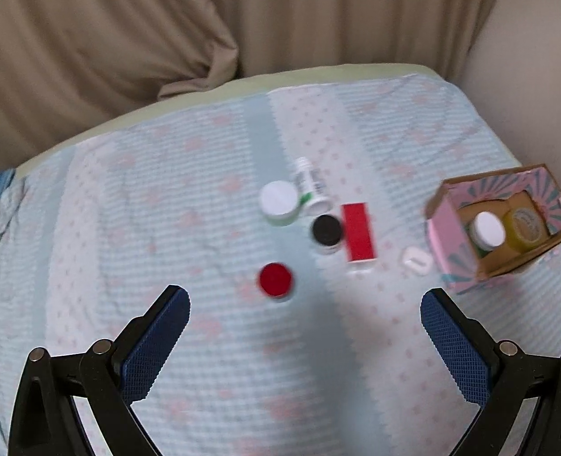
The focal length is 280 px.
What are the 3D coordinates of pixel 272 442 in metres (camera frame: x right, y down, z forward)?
(-0.020, 0.307, 0.304)

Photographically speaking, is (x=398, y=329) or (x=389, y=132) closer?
(x=398, y=329)

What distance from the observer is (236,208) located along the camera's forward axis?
0.50 m

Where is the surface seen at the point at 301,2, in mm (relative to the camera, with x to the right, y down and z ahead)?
(43, -630, 579)

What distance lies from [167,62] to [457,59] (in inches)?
37.85

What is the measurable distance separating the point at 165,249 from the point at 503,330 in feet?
2.02

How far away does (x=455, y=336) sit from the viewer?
7.2cm

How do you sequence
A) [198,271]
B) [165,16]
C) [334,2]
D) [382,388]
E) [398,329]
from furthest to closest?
[334,2]
[165,16]
[198,271]
[398,329]
[382,388]

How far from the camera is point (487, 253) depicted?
1.251ft

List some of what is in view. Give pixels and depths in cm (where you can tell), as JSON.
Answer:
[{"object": "cardboard box", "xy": [503, 263]}, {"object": "cloth", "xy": [199, 385], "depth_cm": 35.5}, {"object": "white-lidded jar", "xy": [488, 227], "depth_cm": 36.9}, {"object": "tape roll", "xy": [524, 223], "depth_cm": 39.1}, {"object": "small white case", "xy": [416, 258], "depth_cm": 41.8}]

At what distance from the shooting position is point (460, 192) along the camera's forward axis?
0.40 m

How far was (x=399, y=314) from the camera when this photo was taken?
0.39 meters

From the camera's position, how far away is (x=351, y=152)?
0.54 metres

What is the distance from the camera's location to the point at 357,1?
59.4 centimetres

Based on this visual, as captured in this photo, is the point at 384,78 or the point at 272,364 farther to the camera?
the point at 384,78

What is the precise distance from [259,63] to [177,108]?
279 millimetres

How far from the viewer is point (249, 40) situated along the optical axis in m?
0.65

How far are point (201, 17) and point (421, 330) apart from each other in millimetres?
815
